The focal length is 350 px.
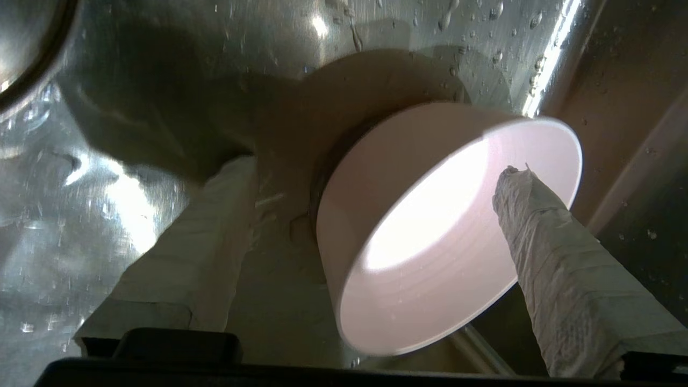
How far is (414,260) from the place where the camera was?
196 millimetres

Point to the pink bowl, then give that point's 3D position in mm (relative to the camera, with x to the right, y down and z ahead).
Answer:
[430, 236], at (48, 24, 196)

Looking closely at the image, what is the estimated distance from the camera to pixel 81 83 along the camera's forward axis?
4.19 inches

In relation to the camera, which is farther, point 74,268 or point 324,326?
point 324,326

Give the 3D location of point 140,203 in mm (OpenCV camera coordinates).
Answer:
(-79, 4, 132)

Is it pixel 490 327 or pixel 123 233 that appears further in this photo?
pixel 490 327

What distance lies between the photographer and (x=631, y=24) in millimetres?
156

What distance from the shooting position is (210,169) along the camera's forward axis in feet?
0.46

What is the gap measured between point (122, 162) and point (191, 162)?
23 mm

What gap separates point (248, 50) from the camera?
0.410 ft

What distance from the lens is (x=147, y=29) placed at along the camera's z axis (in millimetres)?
109

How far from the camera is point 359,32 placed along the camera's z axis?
14.0 centimetres

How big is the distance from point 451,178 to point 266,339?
5.41 inches

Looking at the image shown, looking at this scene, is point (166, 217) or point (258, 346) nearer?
point (166, 217)

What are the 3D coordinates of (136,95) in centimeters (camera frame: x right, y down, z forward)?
(-7.1, -3.3, 11.6)

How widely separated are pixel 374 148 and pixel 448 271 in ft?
0.30

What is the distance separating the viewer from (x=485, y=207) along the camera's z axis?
0.19m

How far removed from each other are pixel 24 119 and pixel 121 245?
0.178 ft
